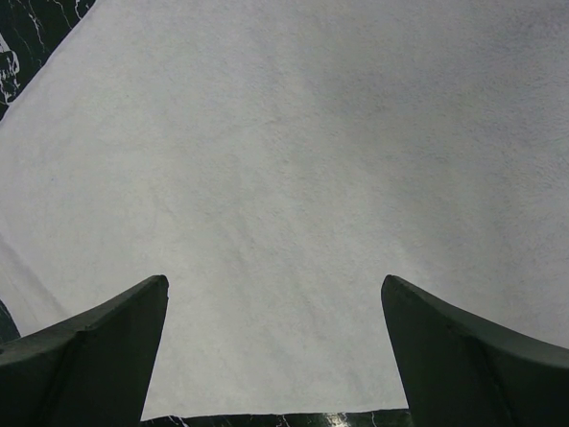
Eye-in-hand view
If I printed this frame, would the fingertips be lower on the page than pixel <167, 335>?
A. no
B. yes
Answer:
A
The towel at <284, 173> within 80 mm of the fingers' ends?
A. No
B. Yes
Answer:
A
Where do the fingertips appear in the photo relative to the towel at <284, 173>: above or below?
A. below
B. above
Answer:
A
